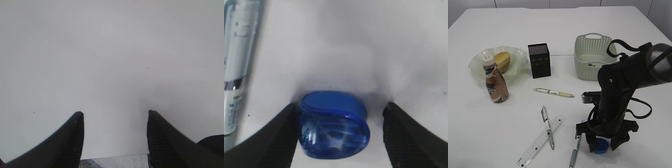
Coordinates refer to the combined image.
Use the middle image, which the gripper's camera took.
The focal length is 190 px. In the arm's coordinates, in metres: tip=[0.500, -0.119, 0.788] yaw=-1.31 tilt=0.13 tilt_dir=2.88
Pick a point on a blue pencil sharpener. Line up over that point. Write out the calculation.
Blue pencil sharpener: pixel (333, 125)
Spot straight below the gripper: (339, 108)
Offset right in the image: about -0.002 m
Offset up in the image: about 0.008 m (as if seen from straight overhead; perspective puts the point's pixel below the landing spot)
Image right, in the arm's axes = (cos(yaw), sin(yaw)) = (cos(-1.31), sin(-1.31)) = (0.258, -0.966)
Image up, in the arm's axes = (-sin(yaw), cos(yaw)) = (0.966, 0.258)
Move = offset right * image right + offset up * image up = -0.002 * (0.258, -0.966) + 0.008 * (0.966, 0.258) = (0.007, 0.004) m
New position = tip + move = (0.500, -0.119) + (0.007, 0.004) = (0.507, -0.115) m
Distance to move = sqrt(0.007^2 + 0.004^2) = 0.008 m
Already lined up (within 0.02 m)? 0.008 < 0.02, so yes
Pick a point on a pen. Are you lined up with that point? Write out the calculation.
Pen: pixel (233, 71)
Spot straight below the gripper: (339, 108)
Offset right in the image: about -0.053 m
Offset up in the image: about 0.032 m
Image right, in the arm's axes = (cos(yaw), sin(yaw)) = (cos(-1.31), sin(-1.31)) = (0.258, -0.966)
Image up, in the arm's axes = (-sin(yaw), cos(yaw)) = (0.966, 0.258)
Move = offset right * image right + offset up * image up = -0.053 * (0.258, -0.966) + 0.032 * (0.966, 0.258) = (0.017, 0.059) m
New position = tip + move = (0.500, -0.119) + (0.017, 0.059) = (0.517, -0.060) m
Distance to move = sqrt(0.017^2 + 0.059^2) = 0.061 m
Lined up (within 0.02 m)? 0.061 >= 0.02, so no
